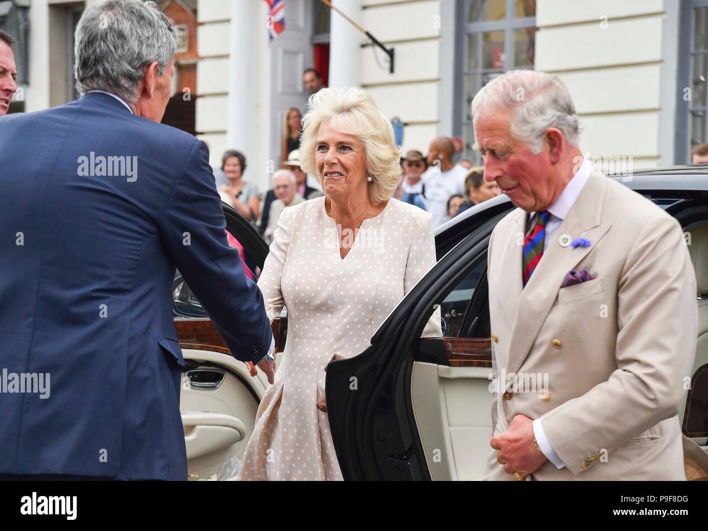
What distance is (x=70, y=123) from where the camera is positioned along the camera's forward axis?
2.38 meters

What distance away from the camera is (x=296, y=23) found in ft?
44.0

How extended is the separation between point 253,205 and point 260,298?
6.93 m

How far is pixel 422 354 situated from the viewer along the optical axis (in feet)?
10.1

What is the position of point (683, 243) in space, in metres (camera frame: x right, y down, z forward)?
(0.72, -0.05, 2.16)

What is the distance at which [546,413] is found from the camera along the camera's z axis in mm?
2287

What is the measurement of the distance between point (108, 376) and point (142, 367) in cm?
8

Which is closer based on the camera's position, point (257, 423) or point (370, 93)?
point (257, 423)

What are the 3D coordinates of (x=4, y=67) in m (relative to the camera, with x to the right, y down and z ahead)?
(-1.36, -0.77, 3.84)

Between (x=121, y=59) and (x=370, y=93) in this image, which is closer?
(x=121, y=59)

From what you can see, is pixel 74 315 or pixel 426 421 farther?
pixel 426 421

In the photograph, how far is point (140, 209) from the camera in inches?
92.0

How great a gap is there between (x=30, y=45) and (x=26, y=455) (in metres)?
15.4

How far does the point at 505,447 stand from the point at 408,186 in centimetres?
685

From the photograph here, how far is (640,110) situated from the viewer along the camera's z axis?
31.8 feet

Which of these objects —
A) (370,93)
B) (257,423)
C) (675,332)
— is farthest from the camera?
(370,93)

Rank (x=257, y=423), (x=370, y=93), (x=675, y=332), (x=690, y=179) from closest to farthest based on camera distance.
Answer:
1. (x=675, y=332)
2. (x=690, y=179)
3. (x=257, y=423)
4. (x=370, y=93)

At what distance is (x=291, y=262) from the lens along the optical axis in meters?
3.48

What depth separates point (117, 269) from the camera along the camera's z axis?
7.56 ft

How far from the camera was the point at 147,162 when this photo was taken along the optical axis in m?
2.35

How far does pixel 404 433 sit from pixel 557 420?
3.08 feet

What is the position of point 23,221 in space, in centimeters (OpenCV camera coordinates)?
(-77, -10, 230)

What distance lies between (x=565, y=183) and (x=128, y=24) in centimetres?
112
